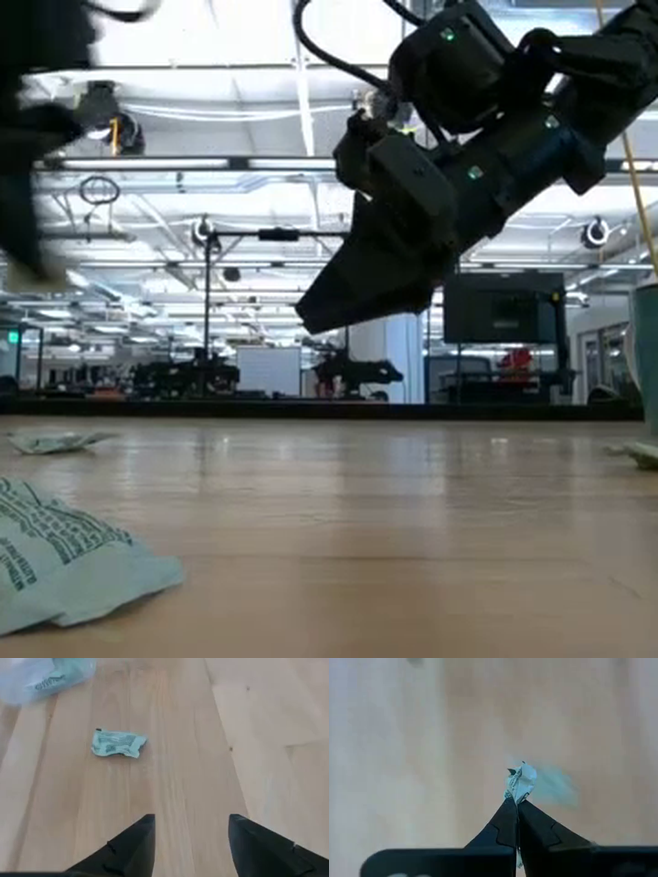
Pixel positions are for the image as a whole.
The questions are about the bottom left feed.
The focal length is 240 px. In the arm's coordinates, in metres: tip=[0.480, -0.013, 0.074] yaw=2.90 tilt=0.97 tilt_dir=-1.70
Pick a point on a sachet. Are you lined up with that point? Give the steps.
Sachet: pixel (117, 743)
Spot straight below the gripper: (200, 867)
Offset right in the image ≈ -0.071 m
Offset up in the image ≈ 0.118 m
Image right, in the arm's axes = (cos(yaw), sin(yaw)) = (cos(2.90), sin(2.90)) = (-0.971, 0.239)
Image up, in the arm's axes = (-sin(yaw), cos(yaw)) = (-0.239, -0.971)
Move = offset right · image right + offset up · image up = -0.071 · (-0.971, 0.239) + 0.118 · (-0.239, -0.971) = (0.041, -0.132) m
New position = tip + move = (0.480, -0.013) + (0.041, -0.132) = (0.521, -0.145) m
Distance to move = √(0.041² + (-0.132)²) = 0.138 m
Lined up (within 0.02 m)? 0.138 ≥ 0.02, so no
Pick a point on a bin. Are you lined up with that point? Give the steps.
Bin: pixel (29, 673)
Spot straight below the gripper: (200, 867)
Offset right in the image ≈ -0.198 m
Offset up in the image ≈ 0.241 m
Image right, in the arm's axes = (cos(yaw), sin(yaw)) = (cos(2.90), sin(2.90)) = (-0.971, 0.239)
Image up, in the arm's axes = (-sin(yaw), cos(yaw)) = (-0.239, -0.971)
Move = offset right · image right + offset up · image up = -0.198 · (-0.971, 0.239) + 0.241 · (-0.239, -0.971) = (0.135, -0.281) m
New position = tip + move = (0.480, -0.013) + (0.135, -0.281) = (0.615, -0.294) m
Distance to move = √(0.135² + (-0.281)²) = 0.312 m
Lined up (within 0.02 m)? 0.312 ≥ 0.02, so no
